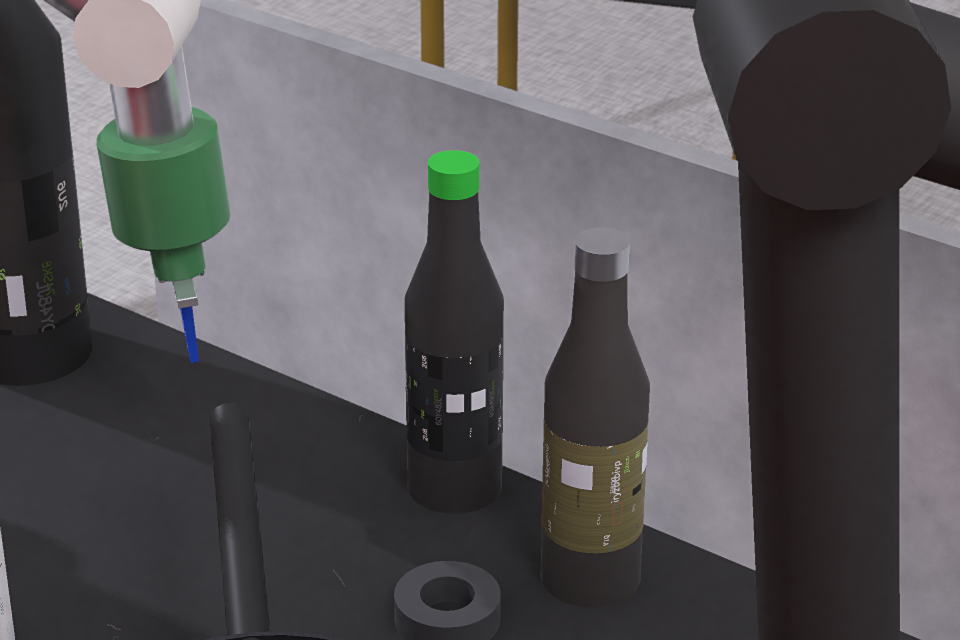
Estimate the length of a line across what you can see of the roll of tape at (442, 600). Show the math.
True span: about 6.1 cm
Endpoints: (394, 600), (500, 600)
Span in pixels = 500 - 394 = 106 px
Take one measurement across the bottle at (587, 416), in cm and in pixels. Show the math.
True span: about 5.9 cm
Endpoints: (544, 416), (648, 418)
Span in pixels = sqrt((648 - 544)^2 + (418 - 416)^2) = 104 px
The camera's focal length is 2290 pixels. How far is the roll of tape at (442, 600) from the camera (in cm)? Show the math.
Distance = focal length * true span / span in pixels = 2290 * 6.1 / 106 = 131.8 cm
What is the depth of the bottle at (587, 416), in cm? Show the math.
Distance = focal length * true span / span in pixels = 2290 * 5.9 / 104 = 129.9 cm
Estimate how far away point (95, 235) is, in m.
3.026
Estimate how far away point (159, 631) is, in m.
1.328
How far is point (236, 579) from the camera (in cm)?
117.4
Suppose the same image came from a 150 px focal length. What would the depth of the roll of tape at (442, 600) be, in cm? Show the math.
Distance = focal length * true span / span in pixels = 150 * 6.1 / 106 = 8.6 cm
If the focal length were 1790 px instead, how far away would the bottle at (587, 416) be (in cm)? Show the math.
Distance = focal length * true span / span in pixels = 1790 * 5.9 / 104 = 101.5 cm
